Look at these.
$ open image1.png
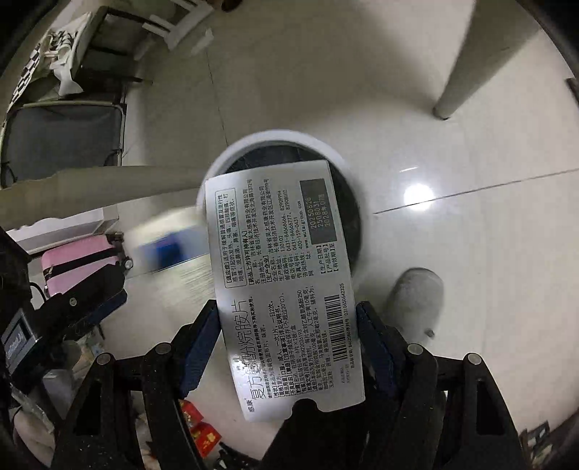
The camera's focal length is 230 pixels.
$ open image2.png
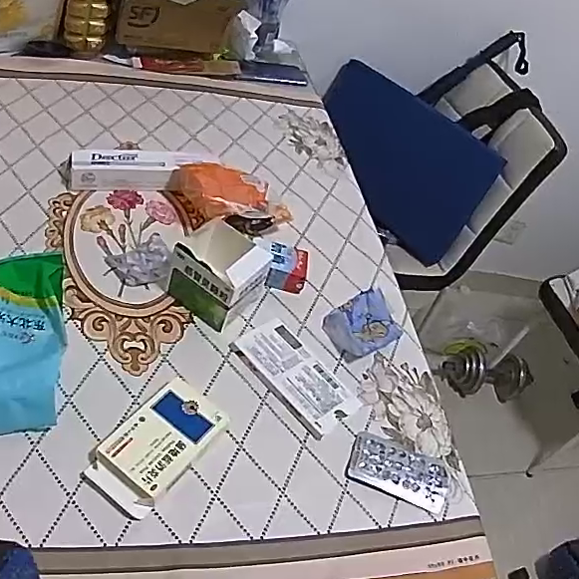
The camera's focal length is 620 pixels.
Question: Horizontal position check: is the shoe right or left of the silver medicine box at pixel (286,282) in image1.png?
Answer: right

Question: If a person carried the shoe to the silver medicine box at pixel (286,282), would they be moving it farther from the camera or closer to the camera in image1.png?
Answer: closer

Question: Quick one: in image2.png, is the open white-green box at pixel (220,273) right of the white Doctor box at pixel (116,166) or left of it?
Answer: right

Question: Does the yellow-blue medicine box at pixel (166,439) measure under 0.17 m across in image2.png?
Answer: yes

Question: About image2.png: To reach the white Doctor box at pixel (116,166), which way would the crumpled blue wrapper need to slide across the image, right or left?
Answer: left

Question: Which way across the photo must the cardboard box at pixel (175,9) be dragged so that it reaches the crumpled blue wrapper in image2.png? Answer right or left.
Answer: right

